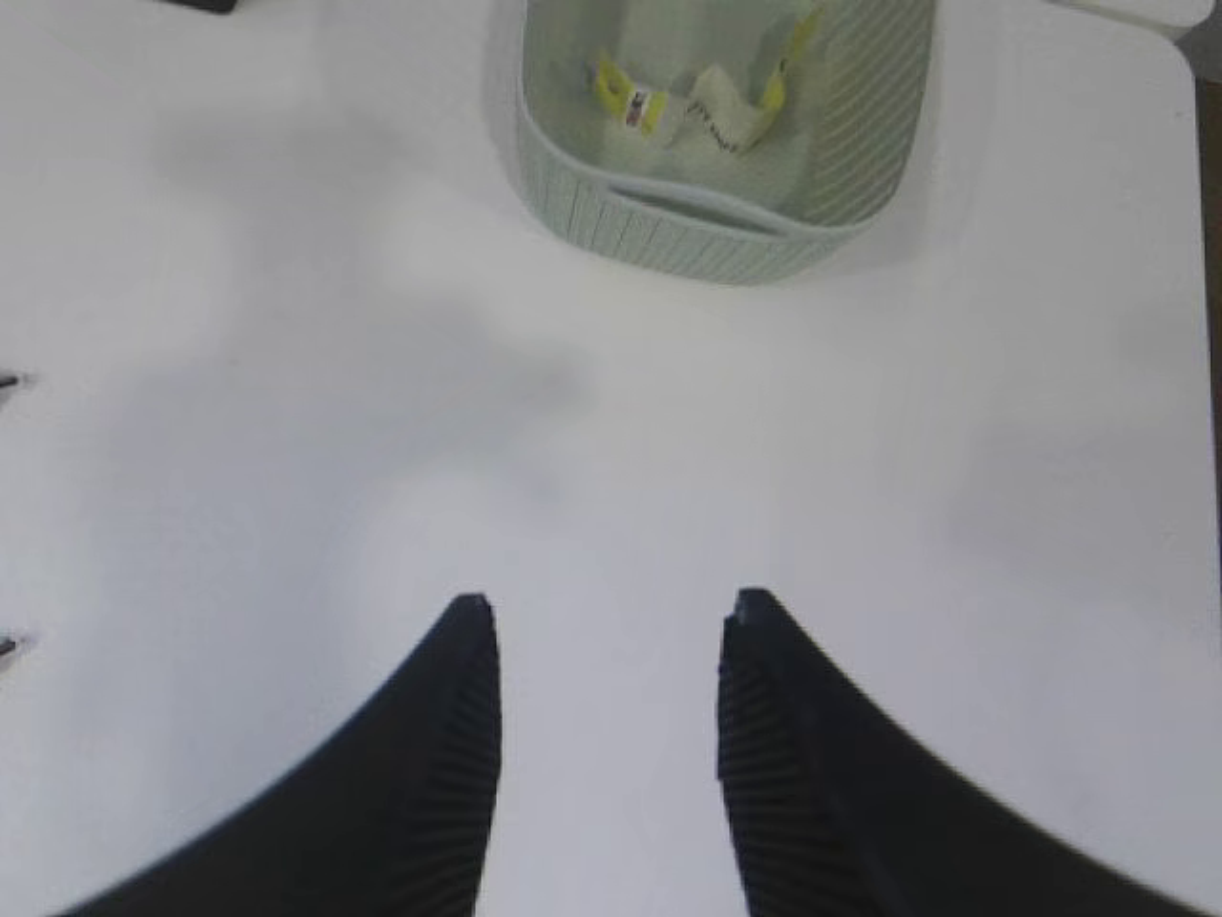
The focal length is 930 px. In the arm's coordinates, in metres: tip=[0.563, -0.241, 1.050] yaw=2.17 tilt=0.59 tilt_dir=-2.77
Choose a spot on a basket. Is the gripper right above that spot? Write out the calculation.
Basket: pixel (690, 209)
Spot straight below the gripper: (494, 582)
Gap right in the image ≈ 0.066 m
Gap up in the image ≈ 0.135 m
Image right, in the arm's axes = (cos(yaw), sin(yaw)) = (cos(2.17), sin(2.17)) = (-0.564, 0.826)
Image up, in the arm's axes = (-sin(yaw), cos(yaw)) = (-0.826, -0.564)
Move = gap right × image right + gap up × image up = 0.066 × (-0.564, 0.826) + 0.135 × (-0.826, -0.564) = (-0.149, -0.022) m
Goal = tip + move = (0.563, -0.241) + (-0.149, -0.022) = (0.414, -0.263) m
Length of the move = √((-0.149)² + (-0.022)²) = 0.151 m
Lined up (within 0.02 m)? 0.151 ≥ 0.02, so no
